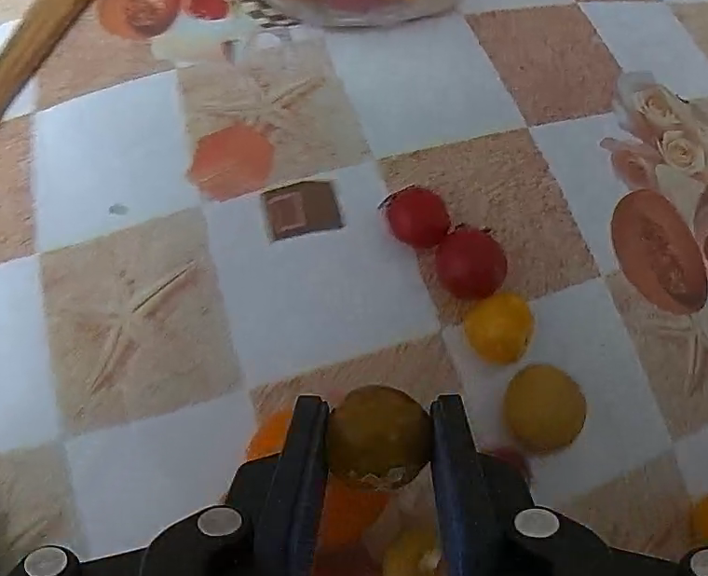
estimated depth of pixel [443, 502]: 3.7 inches.
pixel [442, 448] depth estimate: 4.0 inches.
pixel [156, 101] camera range: 8.1 inches.
camera range to pixel [413, 104]: 8.4 inches.
line length pixel [156, 101] to pixel [454, 375]: 5.9 inches.
3D dist pixel [442, 448] to pixel [124, 177]: 6.0 inches.
measured depth of pixel [618, 351]: 7.2 inches.
